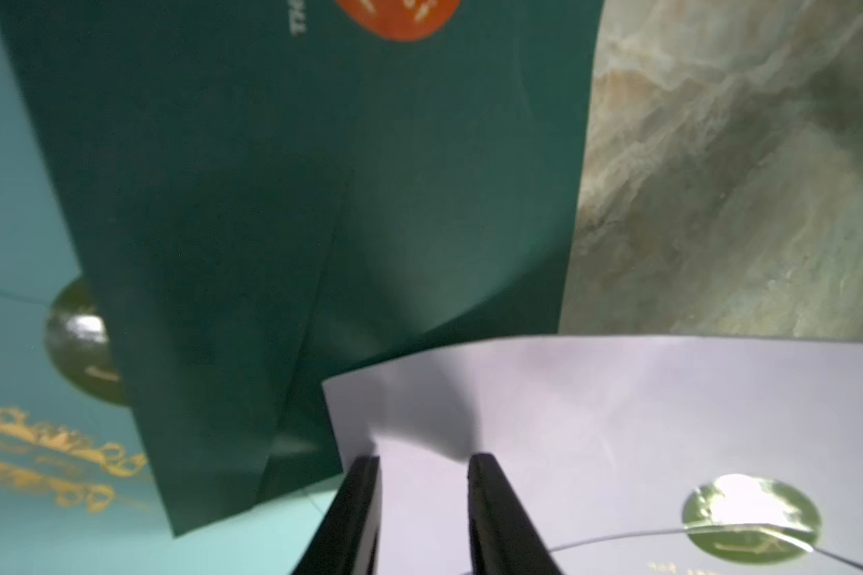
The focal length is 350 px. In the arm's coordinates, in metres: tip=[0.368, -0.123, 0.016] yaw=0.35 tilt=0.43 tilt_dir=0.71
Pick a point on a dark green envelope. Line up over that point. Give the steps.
Dark green envelope: pixel (318, 192)
Where the gripper would land: (420, 459)
Offset right in the image ≈ -0.020 m
Offset up in the image ≈ 0.070 m
Image right, in the arm's axes = (cos(yaw), sin(yaw)) = (cos(0.35), sin(0.35)) = (0.939, 0.343)
Image up, in the arm's axes = (-sin(yaw), cos(yaw)) = (-0.343, 0.939)
Move = offset right × image right + offset up × image up = -0.020 × (0.939, 0.343) + 0.070 × (-0.343, 0.939) = (-0.043, 0.059) m
Goal = tip + move = (0.368, -0.123) + (-0.043, 0.059) = (0.325, -0.064) m
Length of the move = √((-0.043)² + 0.059²) = 0.073 m
Lined up before the move (within 0.02 m)? 0.073 ≥ 0.02, so no
